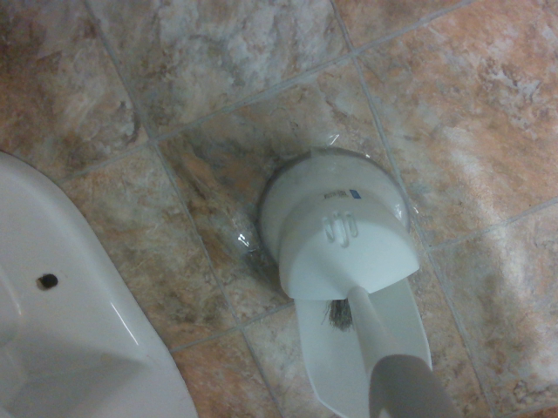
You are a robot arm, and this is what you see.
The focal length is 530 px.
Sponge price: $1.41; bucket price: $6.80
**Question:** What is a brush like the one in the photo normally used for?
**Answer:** It is used for scrubbing the inside of a toilet bowl.

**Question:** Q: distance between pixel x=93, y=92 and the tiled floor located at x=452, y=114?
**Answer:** about 319 millimeters

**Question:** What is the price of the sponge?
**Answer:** $1.41

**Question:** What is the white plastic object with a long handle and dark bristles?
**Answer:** A toilet brush

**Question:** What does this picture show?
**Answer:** A white toilet brush in an open holder stands on a brown and grey tiled floor, with part of a white ceramic fixture at the left.

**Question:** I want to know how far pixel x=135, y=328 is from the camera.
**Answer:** about 506 millimeters

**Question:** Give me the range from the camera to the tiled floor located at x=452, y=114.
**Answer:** about 472 millimeters

